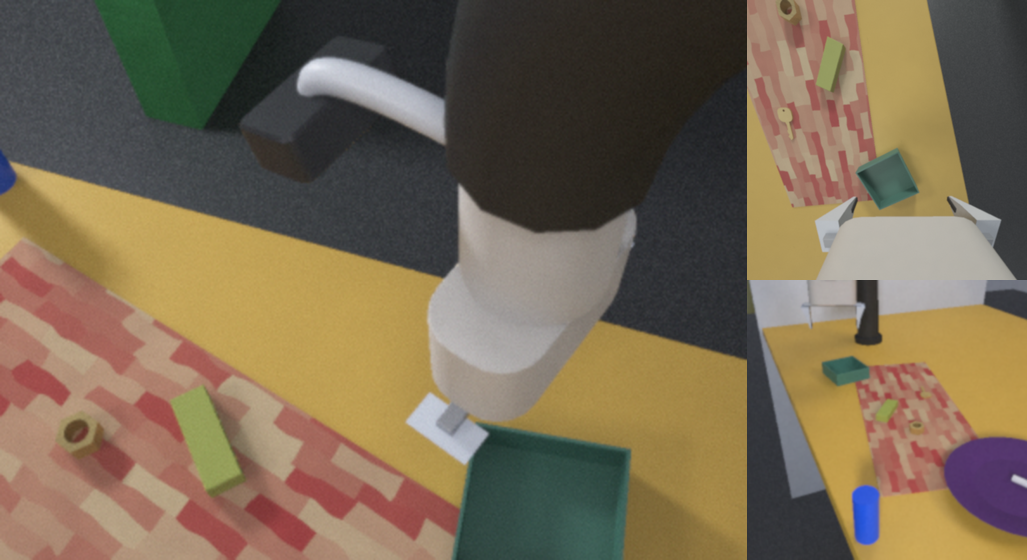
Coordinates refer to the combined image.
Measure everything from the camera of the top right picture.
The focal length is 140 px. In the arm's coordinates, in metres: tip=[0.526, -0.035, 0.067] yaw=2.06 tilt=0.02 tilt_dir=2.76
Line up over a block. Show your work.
Block: pixel (830, 65)
Going straight down, the gripper lands at: (896, 160)
Offset right in the picture ≈ -0.104 m
Offset up in the picture ≈ 0.163 m
Picture right, in the arm's axes = (cos(yaw), sin(yaw)) = (cos(2.06), sin(2.06)) = (-0.470, 0.883)
Picture up, in the arm's axes = (-sin(yaw), cos(yaw)) = (-0.883, -0.470)
Move = offset right × picture right + offset up × picture up = -0.104 × (-0.470, 0.883) + 0.163 × (-0.883, -0.470) = (-0.095, -0.168) m
New position = tip + move = (0.526, -0.035) + (-0.095, -0.168) = (0.431, -0.203) m
Length of the move = √((-0.095)² + (-0.168)²) = 0.193 m
Lined up before moving (within 0.02 m)? 0.193 ≥ 0.02, so no
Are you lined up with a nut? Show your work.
Nut: pixel (783, 9)
Going straight down, the gripper lands at: (896, 160)
Offset right in the picture ≈ -0.165 m
Offset up in the picture ≈ 0.235 m
Picture right, in the arm's axes = (cos(yaw), sin(yaw)) = (cos(2.06), sin(2.06)) = (-0.470, 0.883)
Picture up, in the arm's axes = (-sin(yaw), cos(yaw)) = (-0.883, -0.470)
Move = offset right × picture right + offset up × picture up = -0.165 × (-0.470, 0.883) + 0.235 × (-0.883, -0.470) = (-0.130, -0.256) m
New position = tip + move = (0.526, -0.035) + (-0.130, -0.256) = (0.396, -0.291) m
Length of the move = √((-0.130)² + (-0.256)²) = 0.287 m
Lined up (within 0.02 m)? 0.287 ≥ 0.02, so no
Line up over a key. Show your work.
Key: pixel (786, 119)
Going straight down, the gripper lands at: (896, 160)
Offset right in the picture ≈ -0.201 m
Offset up in the picture ≈ 0.083 m
Picture right, in the arm's axes = (cos(yaw), sin(yaw)) = (cos(2.06), sin(2.06)) = (-0.470, 0.883)
Picture up, in the arm's axes = (-sin(yaw), cos(yaw)) = (-0.883, -0.470)
Move = offset right × picture right + offset up × picture up = -0.201 × (-0.470, 0.883) + 0.083 × (-0.883, -0.470) = (0.021, -0.216) m
New position = tip + move = (0.526, -0.035) + (0.021, -0.216) = (0.547, -0.251) m
Length of the move = √(0.021² + (-0.216)²) = 0.217 m
Lined up before moving (within 0.02 m)? 0.217 ≥ 0.02, so no
